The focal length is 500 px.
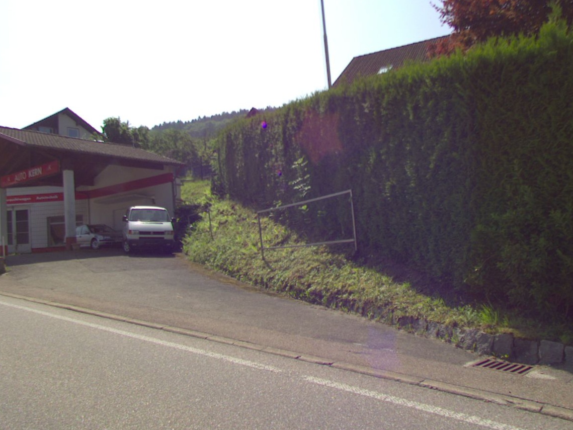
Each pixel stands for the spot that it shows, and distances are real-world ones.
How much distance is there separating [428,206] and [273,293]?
5.02m

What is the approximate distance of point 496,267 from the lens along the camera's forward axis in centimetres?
617

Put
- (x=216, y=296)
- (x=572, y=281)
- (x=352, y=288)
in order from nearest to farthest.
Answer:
(x=572, y=281) < (x=352, y=288) < (x=216, y=296)

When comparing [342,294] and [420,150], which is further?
[342,294]

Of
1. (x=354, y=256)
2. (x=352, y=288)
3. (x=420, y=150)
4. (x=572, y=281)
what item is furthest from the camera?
(x=354, y=256)

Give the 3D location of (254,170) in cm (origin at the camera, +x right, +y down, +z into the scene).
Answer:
(-112, -153, 1762)

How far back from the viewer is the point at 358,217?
9570 millimetres

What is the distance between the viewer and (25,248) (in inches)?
1204

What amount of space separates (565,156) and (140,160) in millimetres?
20937

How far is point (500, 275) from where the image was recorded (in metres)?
6.13

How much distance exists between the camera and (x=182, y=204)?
29.1 m

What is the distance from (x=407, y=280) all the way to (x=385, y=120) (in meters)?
2.56

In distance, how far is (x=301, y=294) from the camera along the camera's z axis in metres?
9.91

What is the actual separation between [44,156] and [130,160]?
13.3 feet

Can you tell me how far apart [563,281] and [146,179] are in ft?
79.5

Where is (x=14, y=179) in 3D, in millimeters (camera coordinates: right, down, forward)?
(-13411, -1720, 24615)

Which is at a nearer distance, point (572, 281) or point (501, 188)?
point (572, 281)

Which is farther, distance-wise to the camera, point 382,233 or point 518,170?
point 382,233

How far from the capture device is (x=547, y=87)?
226 inches

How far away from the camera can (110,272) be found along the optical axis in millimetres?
14884

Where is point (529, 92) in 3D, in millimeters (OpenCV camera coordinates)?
(2885, -1408, 5872)

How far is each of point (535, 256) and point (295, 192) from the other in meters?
7.74

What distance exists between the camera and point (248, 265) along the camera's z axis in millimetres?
13552
